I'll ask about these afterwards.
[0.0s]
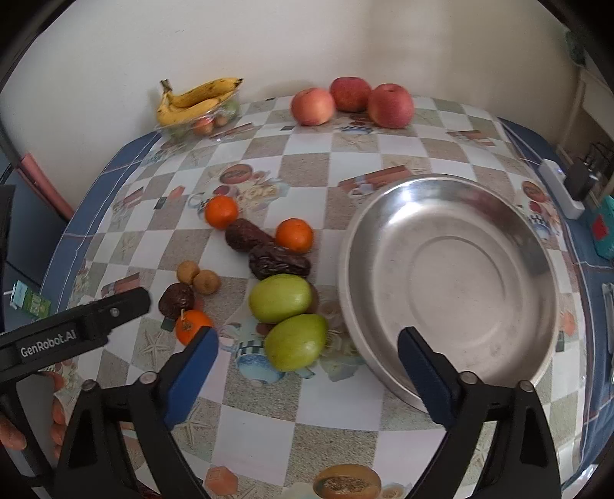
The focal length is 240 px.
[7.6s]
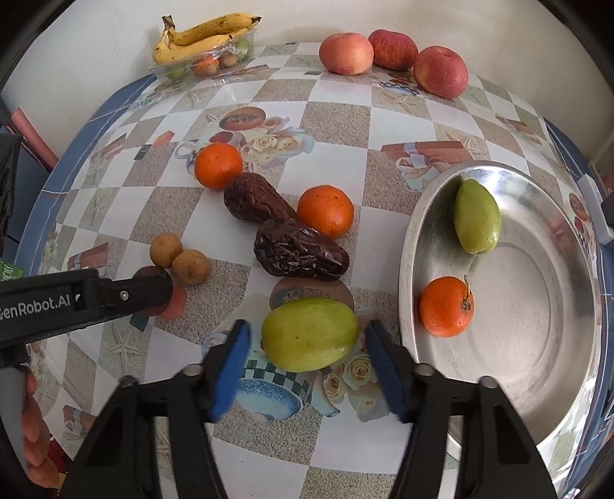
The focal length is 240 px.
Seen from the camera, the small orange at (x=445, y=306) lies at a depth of 10.9 centimeters.
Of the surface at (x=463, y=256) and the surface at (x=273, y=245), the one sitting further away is the surface at (x=463, y=256).
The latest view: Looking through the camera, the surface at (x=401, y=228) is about 15.6 centimeters away.
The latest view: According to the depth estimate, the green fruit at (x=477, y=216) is 12.1 centimeters from the camera.
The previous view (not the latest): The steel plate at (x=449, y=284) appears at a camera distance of 18.9 centimeters.
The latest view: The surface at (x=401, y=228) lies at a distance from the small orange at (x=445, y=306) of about 6.7 centimeters.
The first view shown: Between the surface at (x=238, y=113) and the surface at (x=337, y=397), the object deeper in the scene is the surface at (x=238, y=113).
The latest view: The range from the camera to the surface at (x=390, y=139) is 18.1 centimeters.
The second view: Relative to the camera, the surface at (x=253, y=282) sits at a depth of 15.1 centimeters.
